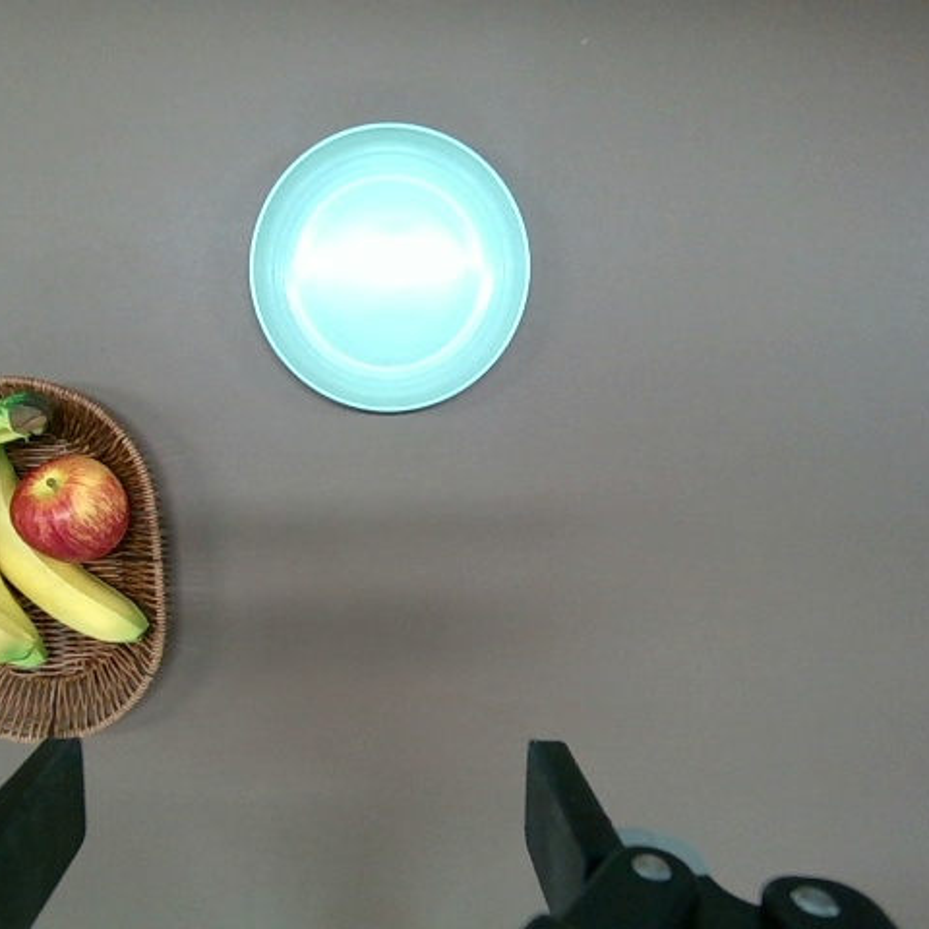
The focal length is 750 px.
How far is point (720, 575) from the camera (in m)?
0.58
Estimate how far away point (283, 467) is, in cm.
57.2
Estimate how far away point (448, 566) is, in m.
0.58
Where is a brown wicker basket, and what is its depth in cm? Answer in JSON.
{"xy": [91, 682], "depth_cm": 58.2}
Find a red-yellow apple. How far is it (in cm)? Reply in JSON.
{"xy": [70, 504], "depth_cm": 50.4}
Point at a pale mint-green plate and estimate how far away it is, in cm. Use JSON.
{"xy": [389, 256], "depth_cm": 54.1}
